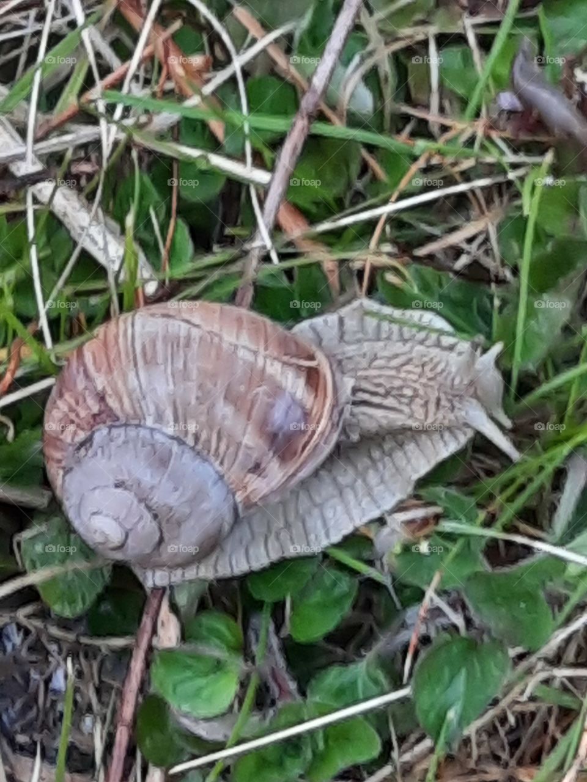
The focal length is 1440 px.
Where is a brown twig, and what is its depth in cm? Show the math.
Position in the image: (298, 79)
Endpoints: (235, 7), (386, 181)
Size in pixels = √((386 - 235)² + (181 - 7)²) = 230 px
Real size ≈ 2.9 cm
Distance from the camera = focal length × real size / size in pixels = 1440 × 2.9 / 230 = 18.2 cm
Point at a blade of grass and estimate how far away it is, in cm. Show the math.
Position in the image: (285, 124)
Endpoints: (103, 96), (476, 156)
Size in pixels = √((476 - 103)² + (156 - 96)²) = 378 px
Real size ≈ 4.7 cm
Distance from the camera = focal length × real size / size in pixels = 1440 × 4.7 / 378 = 17.9 cm
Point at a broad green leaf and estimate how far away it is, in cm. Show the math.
Position in the image: (443, 299)
Endpoints: (379, 277), (491, 316)
Size in pixels = √((491 - 379)² + (316 - 277)²) = 119 px
Real size ≈ 1.5 cm
Distance from the camera = focal length × real size / size in pixels = 1440 × 1.5 / 119 = 18.2 cm
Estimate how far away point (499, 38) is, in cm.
17.7
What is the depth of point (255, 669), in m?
0.18
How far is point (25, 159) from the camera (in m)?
0.19
